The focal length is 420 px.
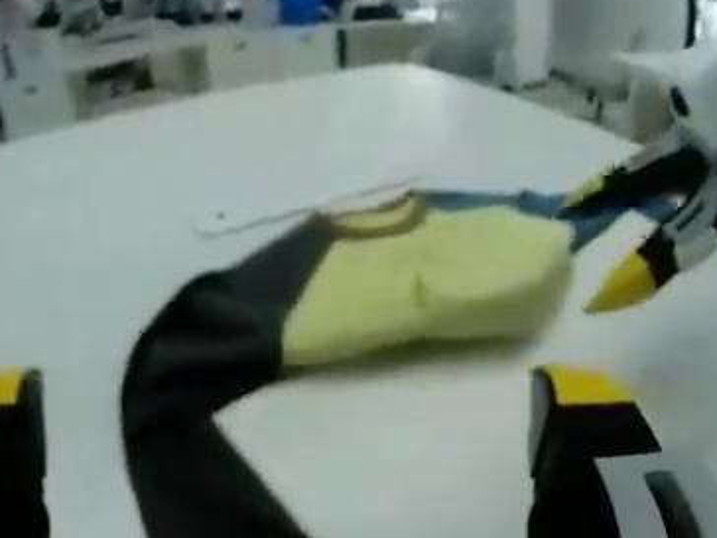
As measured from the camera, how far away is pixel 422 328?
0.931 feet

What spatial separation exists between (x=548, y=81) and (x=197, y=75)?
3.72 meters

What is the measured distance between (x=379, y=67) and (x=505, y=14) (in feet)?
11.83

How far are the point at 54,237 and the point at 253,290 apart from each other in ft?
0.87

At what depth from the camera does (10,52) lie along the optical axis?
130.9 centimetres

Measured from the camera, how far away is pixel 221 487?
20.2 cm

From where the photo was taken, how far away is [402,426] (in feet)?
0.82

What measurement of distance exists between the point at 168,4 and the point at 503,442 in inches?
239.09

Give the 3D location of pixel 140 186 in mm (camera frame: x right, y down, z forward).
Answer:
(-284, -103, 489)

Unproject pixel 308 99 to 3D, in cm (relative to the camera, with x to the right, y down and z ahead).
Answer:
(-9.6, -34.0, 79.2)

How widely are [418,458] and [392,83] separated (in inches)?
33.92

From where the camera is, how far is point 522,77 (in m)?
3.92

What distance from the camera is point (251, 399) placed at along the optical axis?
26.1 cm

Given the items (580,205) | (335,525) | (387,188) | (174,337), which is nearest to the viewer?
(335,525)

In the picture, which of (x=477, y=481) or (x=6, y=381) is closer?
(x=6, y=381)

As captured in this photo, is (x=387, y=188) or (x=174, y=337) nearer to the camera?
(x=174, y=337)

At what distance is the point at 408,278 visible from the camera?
0.35m

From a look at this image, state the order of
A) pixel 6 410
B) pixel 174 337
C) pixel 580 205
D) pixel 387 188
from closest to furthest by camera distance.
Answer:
pixel 6 410 < pixel 174 337 < pixel 580 205 < pixel 387 188

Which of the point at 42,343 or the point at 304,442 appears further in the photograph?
the point at 42,343

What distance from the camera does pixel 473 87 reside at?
35.38 inches

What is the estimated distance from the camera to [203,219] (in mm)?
430

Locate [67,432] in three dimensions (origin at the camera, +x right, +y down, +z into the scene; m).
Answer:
(-0.183, 0.120, 0.215)

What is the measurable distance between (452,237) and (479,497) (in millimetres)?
238
